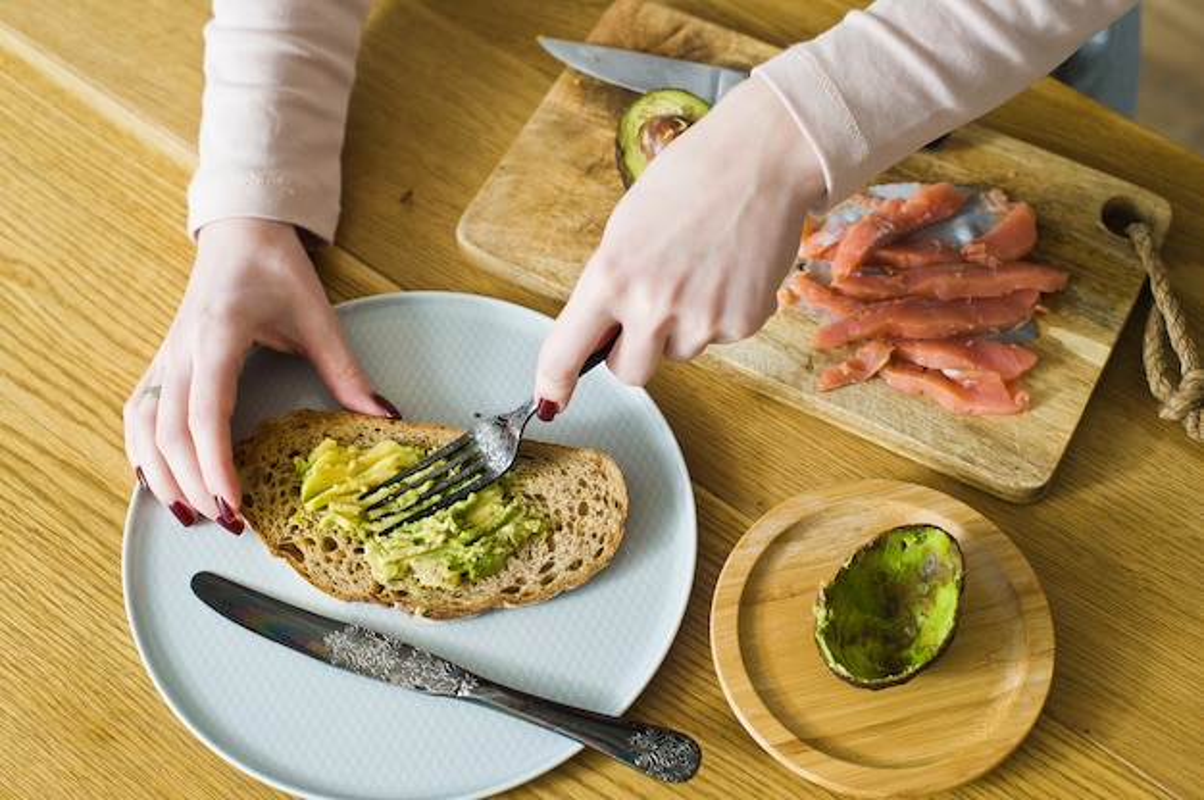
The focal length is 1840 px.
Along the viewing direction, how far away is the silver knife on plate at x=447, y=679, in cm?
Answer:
74.0 centimeters
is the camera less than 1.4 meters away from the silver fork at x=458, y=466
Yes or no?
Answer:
yes
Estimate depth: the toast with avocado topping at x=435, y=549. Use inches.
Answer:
30.0 inches
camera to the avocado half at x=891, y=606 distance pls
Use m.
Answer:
0.742 meters
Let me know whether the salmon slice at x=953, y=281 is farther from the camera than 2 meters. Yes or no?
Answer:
no
